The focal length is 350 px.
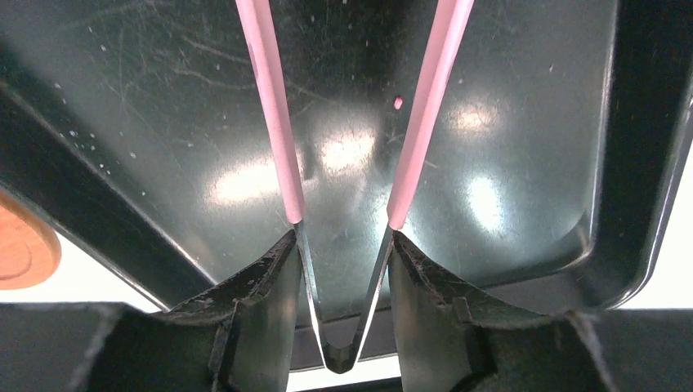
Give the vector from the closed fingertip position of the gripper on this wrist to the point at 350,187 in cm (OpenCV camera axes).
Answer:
(0.2, -2.1, 1.4)

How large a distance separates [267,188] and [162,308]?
0.302ft

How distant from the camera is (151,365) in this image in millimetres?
39

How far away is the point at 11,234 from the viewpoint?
6.95 inches

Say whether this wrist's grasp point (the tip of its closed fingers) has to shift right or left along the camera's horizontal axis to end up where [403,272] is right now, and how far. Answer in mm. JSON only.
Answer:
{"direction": "right", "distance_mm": 18}

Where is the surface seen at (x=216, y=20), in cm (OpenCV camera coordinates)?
(-4.4, -5.8, 11.6)

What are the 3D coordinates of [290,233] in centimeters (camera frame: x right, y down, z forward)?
(-2.3, 1.4, 13.5)

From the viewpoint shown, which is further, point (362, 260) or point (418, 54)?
point (362, 260)

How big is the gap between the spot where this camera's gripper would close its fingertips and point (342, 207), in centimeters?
2.5

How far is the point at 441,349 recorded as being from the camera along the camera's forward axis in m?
0.065

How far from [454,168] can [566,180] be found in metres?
0.053

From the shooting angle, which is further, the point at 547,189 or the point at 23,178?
the point at 547,189

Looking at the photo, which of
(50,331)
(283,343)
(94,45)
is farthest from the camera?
(94,45)

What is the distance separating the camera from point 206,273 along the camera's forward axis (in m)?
0.203

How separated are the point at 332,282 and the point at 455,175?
99 millimetres

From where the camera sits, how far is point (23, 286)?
0.202 metres

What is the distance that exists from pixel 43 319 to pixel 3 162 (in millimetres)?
145

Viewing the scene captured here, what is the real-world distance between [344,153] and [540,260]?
13.1 cm

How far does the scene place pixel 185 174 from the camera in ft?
0.516

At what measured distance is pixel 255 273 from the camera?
95 mm

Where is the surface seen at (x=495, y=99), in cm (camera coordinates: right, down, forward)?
(5.6, -3.7, 13.5)

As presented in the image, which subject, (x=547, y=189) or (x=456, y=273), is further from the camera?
(x=456, y=273)

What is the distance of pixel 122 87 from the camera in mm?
131

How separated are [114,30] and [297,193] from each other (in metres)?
0.083

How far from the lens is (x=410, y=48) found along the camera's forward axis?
123 mm

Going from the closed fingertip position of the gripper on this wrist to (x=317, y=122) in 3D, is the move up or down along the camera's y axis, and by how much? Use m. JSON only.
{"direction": "up", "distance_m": 0.047}

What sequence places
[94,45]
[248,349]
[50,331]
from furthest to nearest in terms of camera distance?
[94,45] > [248,349] > [50,331]
